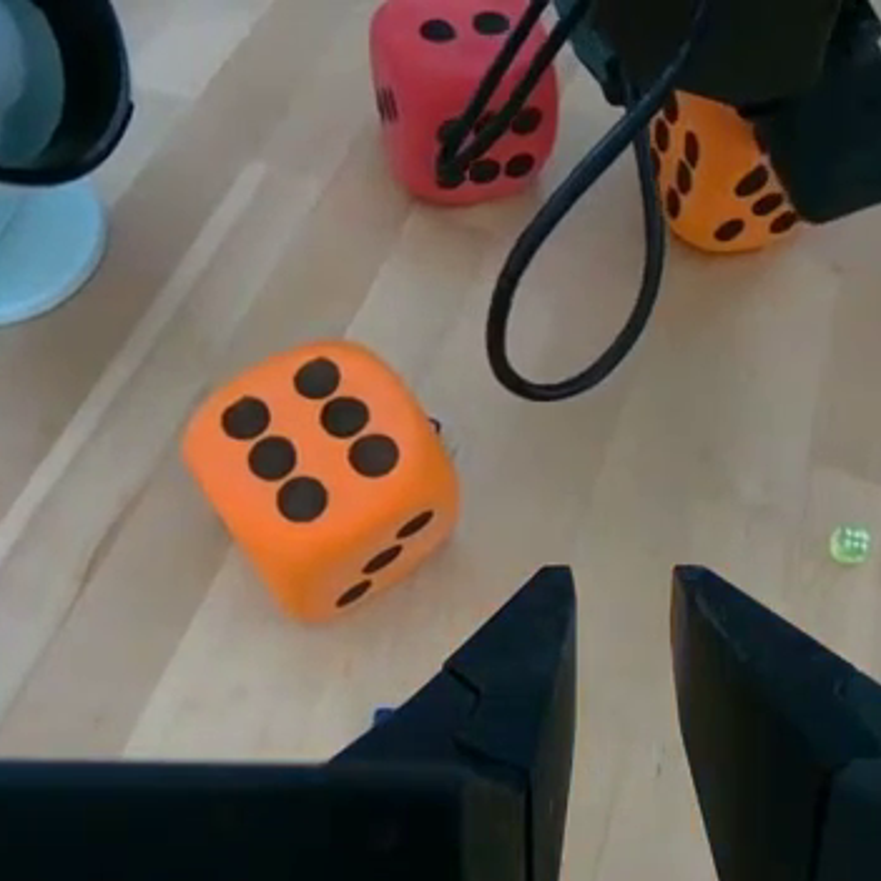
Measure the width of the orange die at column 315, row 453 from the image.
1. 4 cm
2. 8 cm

2. 8 cm

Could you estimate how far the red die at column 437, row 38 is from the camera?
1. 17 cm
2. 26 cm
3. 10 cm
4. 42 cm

4. 42 cm

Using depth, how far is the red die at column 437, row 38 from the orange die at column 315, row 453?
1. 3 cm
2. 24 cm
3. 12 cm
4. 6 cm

2. 24 cm

